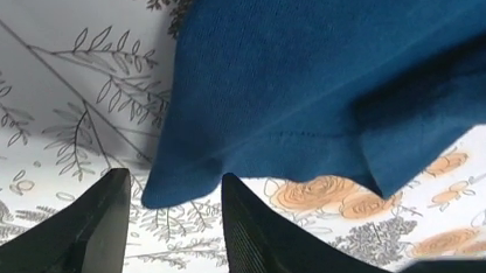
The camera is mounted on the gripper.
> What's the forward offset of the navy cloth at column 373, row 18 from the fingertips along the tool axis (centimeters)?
0.9
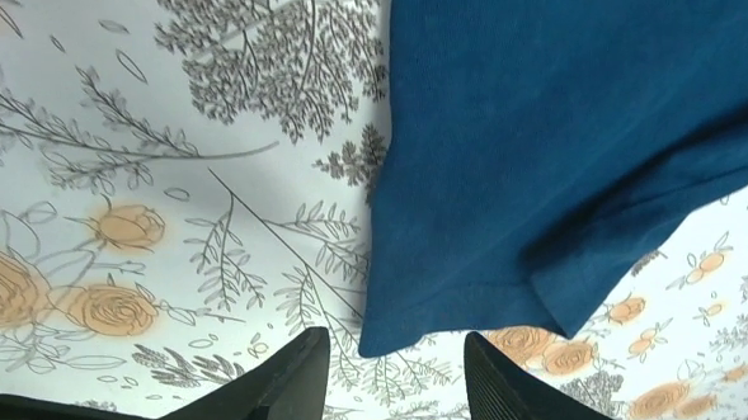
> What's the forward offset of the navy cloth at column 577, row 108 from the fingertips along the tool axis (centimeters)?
6.0
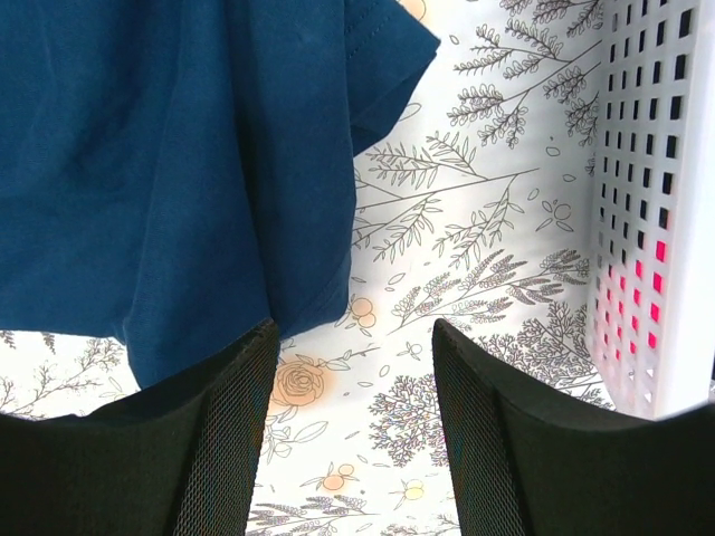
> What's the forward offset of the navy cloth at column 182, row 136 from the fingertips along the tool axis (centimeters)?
4.2
